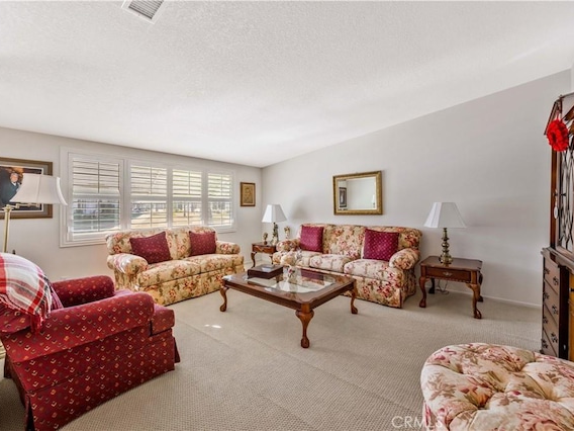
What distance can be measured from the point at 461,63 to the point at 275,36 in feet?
6.08

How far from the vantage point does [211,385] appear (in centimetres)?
190

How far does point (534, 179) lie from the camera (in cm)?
321

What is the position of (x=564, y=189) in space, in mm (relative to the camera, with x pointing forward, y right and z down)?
(1939, 1938, -180)

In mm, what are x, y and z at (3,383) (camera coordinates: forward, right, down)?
(1919, -2007, 1191)

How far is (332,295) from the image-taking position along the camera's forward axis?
2.72m

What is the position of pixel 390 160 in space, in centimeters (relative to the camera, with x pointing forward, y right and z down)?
(428, 161, -85)

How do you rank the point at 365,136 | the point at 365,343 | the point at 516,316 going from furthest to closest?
the point at 365,136 → the point at 516,316 → the point at 365,343

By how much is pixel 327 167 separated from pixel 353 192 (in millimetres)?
703

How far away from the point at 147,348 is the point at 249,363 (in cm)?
76

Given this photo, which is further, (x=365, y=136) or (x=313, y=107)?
(x=365, y=136)

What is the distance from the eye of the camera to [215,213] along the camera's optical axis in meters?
5.31

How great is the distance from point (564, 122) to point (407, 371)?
2.03 meters

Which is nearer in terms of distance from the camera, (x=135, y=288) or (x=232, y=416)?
(x=232, y=416)

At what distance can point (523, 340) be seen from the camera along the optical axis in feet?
8.18

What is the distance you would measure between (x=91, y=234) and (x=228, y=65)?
3.03 metres

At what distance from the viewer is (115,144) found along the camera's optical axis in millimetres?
3892

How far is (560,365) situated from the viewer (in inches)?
52.3

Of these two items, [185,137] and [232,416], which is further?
[185,137]

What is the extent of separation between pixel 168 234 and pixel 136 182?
922 mm

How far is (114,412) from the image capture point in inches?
65.0

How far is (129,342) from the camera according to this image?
185 cm

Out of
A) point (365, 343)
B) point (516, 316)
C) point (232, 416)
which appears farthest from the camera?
point (516, 316)
